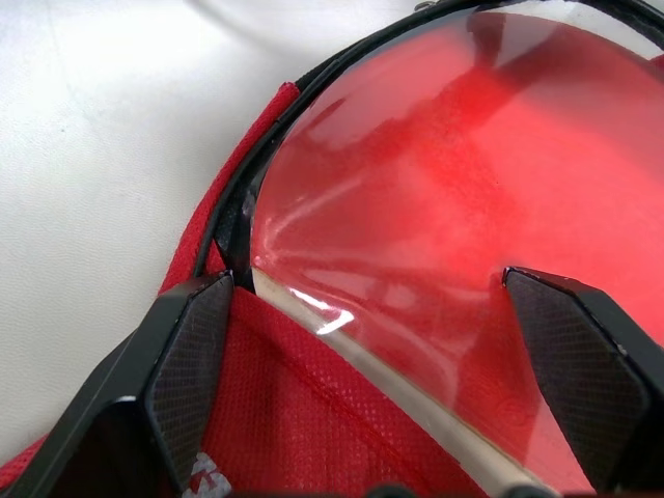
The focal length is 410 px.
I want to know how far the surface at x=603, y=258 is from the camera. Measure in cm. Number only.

10.8

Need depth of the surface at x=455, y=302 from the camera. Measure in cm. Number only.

10.4

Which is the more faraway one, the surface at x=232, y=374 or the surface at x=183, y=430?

surface at x=232, y=374

